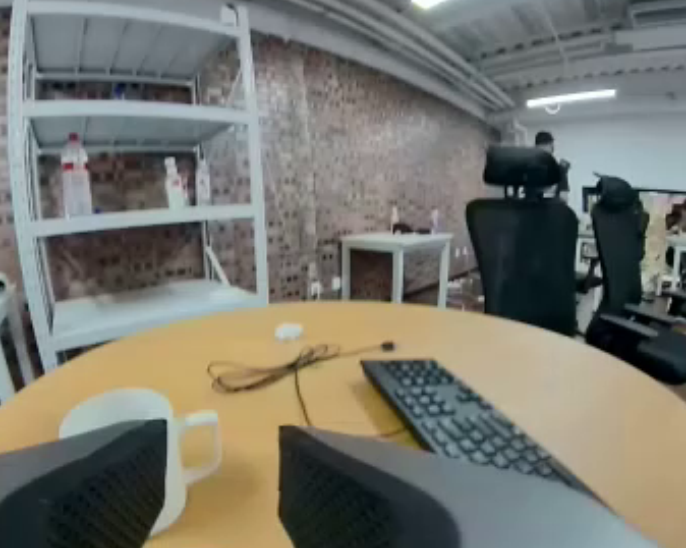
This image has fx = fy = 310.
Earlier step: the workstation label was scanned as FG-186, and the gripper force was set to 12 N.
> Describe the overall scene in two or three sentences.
A round, light wood-coloured table holds a white mug, a black keyboard with its cable, and a small white object. Behind it are a white metal shelf unit with a few bottles, a small white table against a patterned brick-like wall, and black office chairs. A person in dark clothing is standing in the background on the right.
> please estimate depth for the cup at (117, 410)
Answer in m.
0.19
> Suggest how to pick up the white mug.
Grip it by the handle, keeping it upright.
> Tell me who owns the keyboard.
The photo doesn't show who owns the keyboard, so I can't tell.
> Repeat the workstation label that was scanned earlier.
The scanned workstation label was FG-186.
